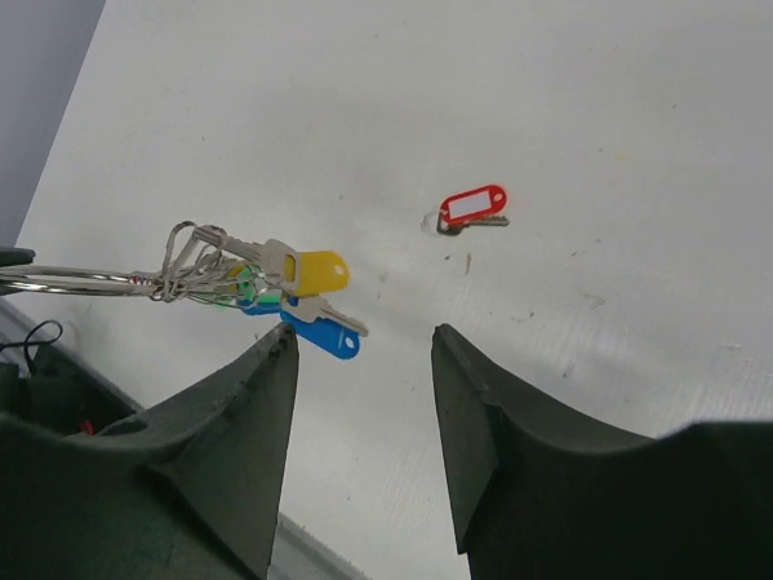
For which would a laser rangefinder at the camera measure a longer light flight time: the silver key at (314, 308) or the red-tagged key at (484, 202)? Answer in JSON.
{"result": "the red-tagged key"}
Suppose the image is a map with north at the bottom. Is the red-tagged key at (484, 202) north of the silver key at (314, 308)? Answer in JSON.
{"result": "no"}
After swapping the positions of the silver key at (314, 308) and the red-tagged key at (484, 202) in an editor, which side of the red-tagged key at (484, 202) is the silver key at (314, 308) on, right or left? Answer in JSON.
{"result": "right"}
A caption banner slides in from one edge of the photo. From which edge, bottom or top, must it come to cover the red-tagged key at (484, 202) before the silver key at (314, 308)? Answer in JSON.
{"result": "top"}
